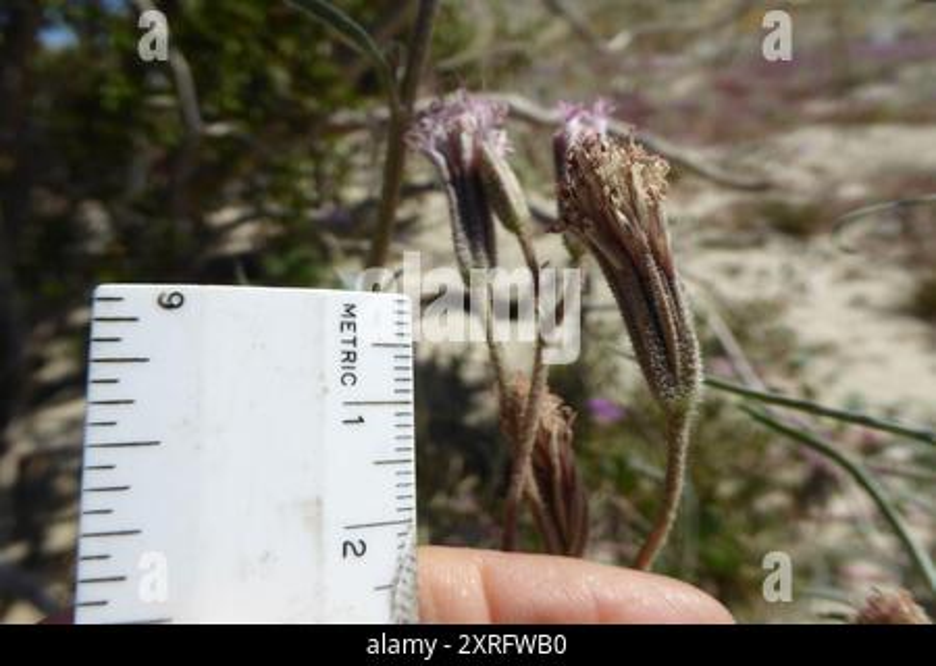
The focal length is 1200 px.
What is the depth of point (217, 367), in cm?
10.1
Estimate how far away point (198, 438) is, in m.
0.099
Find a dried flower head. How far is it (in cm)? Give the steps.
Location: (637, 284)
Edge pixels: (595, 121), (662, 546)
Span in the image = √((662 - 595)² + (546 - 121)²) = 430 px
Real span ≈ 3.7 cm
Distance = focal length × real span / span in the image = 1200 × 3.7 / 430 = 10.3 cm
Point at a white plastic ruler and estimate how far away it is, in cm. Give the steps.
Location: (246, 456)
Edge pixels: (188, 619), (308, 290)
Span in the image = √((308 - 188)² + (619 - 290)²) = 350 px
Real span ≈ 2.9 cm
Distance = focal length × real span / span in the image = 1200 × 2.9 / 350 = 9.9 cm
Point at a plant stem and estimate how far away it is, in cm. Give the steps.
Location: (525, 448)
Edge pixels: (506, 550), (541, 338)
Span in the image = √((541 - 506)² + (550 - 338)²) = 215 px
Real span ≈ 2.0 cm
Distance = focal length × real span / span in the image = 1200 × 2.0 / 215 = 11.2 cm
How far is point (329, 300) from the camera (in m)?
0.104
